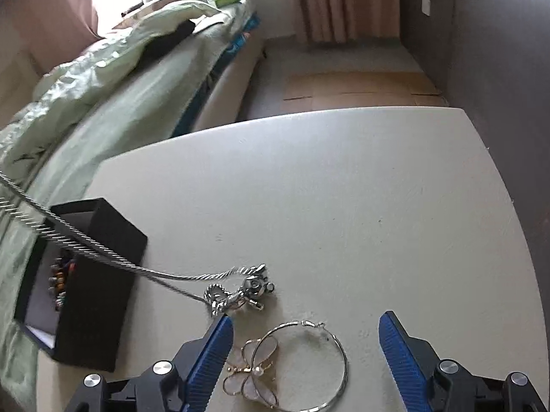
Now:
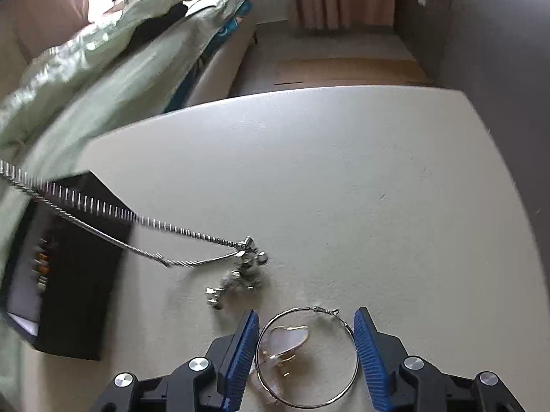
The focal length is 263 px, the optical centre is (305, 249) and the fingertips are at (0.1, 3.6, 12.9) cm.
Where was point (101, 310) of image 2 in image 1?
[117, 324]
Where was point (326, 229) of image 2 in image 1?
[329, 248]
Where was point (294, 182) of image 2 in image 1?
[299, 204]
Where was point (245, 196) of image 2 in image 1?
[252, 217]
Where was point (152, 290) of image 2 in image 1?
[165, 305]
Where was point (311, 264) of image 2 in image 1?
[315, 281]
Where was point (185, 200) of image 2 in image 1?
[195, 221]
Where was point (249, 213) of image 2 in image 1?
[257, 233]
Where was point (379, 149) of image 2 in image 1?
[380, 171]
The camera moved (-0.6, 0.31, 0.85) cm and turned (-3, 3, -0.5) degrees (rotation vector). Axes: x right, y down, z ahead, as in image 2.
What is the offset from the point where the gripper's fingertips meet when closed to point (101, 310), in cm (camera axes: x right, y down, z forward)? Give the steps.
Match in image 1: (117, 324)
Lens distortion: too large to triangulate
Estimated depth ≈ 13.5 cm
Right of the camera ≈ -13.9 cm
Down from the camera ≈ 4.2 cm
Offset = (right, down, depth) - fingertips = (-13.9, 4.2, 13.5) - (0.1, 3.6, 12.9) = (-14.0, 0.6, 0.6) cm
Between the fingers? no
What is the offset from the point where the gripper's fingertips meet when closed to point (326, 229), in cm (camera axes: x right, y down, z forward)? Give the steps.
Match in image 1: (329, 248)
Lens distortion: small
Without the rotation = (329, 248) rotated by (3, -3, 0.5) degrees = (315, 234)
Parallax in x = 315 - 326 = -11 px
Pixels from centre = 315 - 305 = 10 px
Depth = (focal length × move right - pixels from centre × move ahead) / parallax = (263 × (-0.6) - 10 × 0.85) / (-11) = (-157.8 - 8.5) / (-11) = -166.3 / (-11) = 15.1 cm
Right of the camera = (x - centre x) × depth / focal length = (326 - 305) × 15.1 / 263 = 1.2 cm
Down from the camera = (y - centre y) × depth / focal length = (229 - 249) × 15.1 / 263 = -1.1 cm
Offset = (right, down, depth) - fingertips = (1.2, -1.1, 15.1) - (0.1, 3.6, 12.9) = (1.1, -4.7, 2.2) cm
Between the fingers? no
